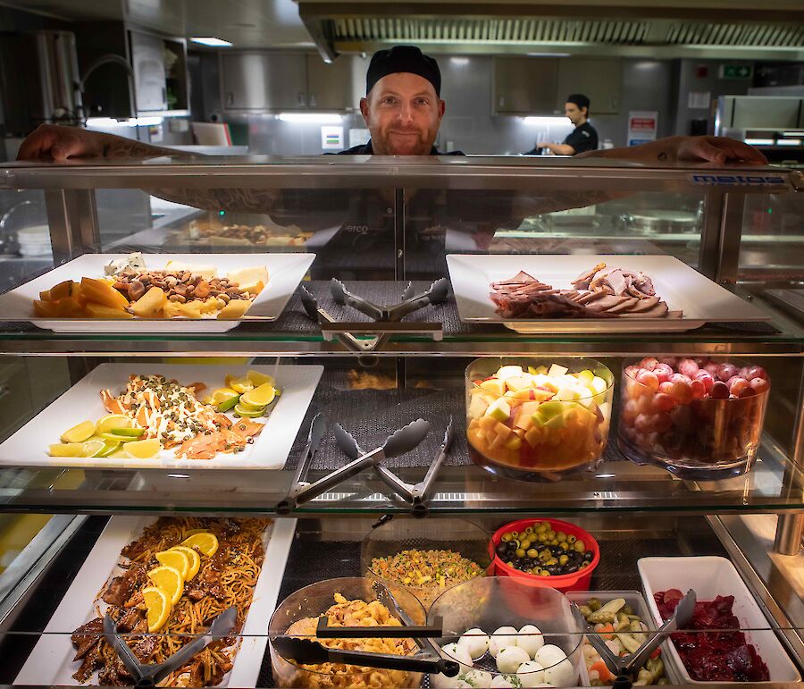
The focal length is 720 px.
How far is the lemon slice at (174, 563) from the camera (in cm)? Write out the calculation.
Opposite edges: (155, 555), (188, 575)
Real size ≈ 8.7 cm
Apparent size = √((188 − 155)² + (575 − 555)²) = 39 px
Depth = focal length × real size ÷ apparent size = 720 × 8.7 ÷ 39 = 160.6 cm
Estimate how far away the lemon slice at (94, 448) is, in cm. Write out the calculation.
Opposite edges: (82, 445), (106, 445)
Real size ≈ 4.5 cm
Apparent size = 106 − 82 = 24 px
Depth = focal length × real size ÷ apparent size = 720 × 4.5 ÷ 24 = 135.0 cm
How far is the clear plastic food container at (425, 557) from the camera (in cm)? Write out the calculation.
Opposite edges: (359, 557), (487, 557)
Real size ≈ 29.1 cm
Apparent size = 487 − 359 = 128 px
Depth = focal length × real size ÷ apparent size = 720 × 29.1 ÷ 128 = 163.7 cm
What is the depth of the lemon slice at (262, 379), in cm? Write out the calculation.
Opposite edges: (245, 375), (275, 384)
Real size ≈ 6.8 cm
Apparent size = √((275 − 245)² + (384 − 375)²) = 31 px
Depth = focal length × real size ÷ apparent size = 720 × 6.8 ÷ 31 = 157.9 cm
